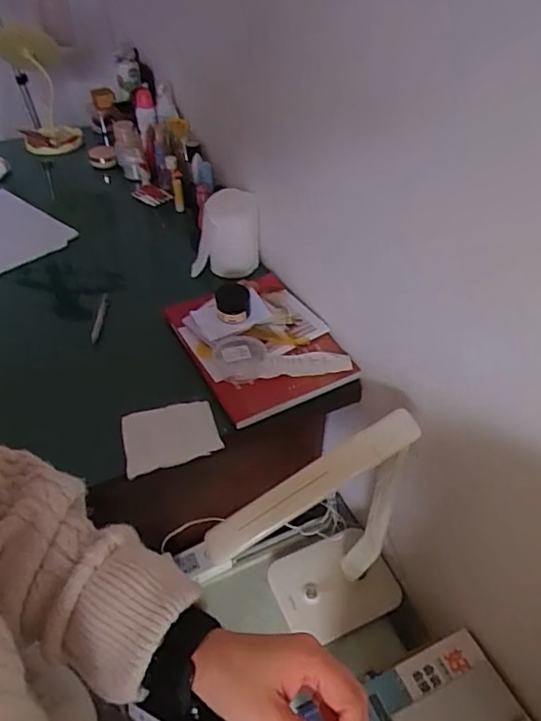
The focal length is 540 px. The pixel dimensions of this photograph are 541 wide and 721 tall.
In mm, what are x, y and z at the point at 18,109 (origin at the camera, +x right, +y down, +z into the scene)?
(-695, -690, 1491)

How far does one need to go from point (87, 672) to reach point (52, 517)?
4.08 inches

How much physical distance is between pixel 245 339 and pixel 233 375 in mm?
71

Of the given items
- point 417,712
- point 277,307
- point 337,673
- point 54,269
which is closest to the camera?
point 337,673

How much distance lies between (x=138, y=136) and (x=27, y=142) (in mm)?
292

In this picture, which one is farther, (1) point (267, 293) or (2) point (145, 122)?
(2) point (145, 122)

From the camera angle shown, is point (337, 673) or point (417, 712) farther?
point (417, 712)

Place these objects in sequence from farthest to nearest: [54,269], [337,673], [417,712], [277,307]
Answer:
[54,269]
[277,307]
[417,712]
[337,673]

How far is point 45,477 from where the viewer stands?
39.0cm

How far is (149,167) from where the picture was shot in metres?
1.205

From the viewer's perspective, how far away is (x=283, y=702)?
324mm

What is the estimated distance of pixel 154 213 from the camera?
1.309 m

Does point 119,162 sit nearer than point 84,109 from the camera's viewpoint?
Yes

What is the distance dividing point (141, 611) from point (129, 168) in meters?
1.050

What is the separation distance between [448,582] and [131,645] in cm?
60.0

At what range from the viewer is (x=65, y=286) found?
5.686 ft

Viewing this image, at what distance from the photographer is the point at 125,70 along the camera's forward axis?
48.86 inches

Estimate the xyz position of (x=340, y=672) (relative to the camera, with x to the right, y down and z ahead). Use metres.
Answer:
(0.044, 0.195, 0.338)

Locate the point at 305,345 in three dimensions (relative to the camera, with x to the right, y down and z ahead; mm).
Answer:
(54, -23, 847)

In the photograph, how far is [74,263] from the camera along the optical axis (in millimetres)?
1770

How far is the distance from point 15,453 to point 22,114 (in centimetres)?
141.3

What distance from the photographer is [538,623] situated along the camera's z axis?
0.652 meters

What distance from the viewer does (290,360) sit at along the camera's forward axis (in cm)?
82.1
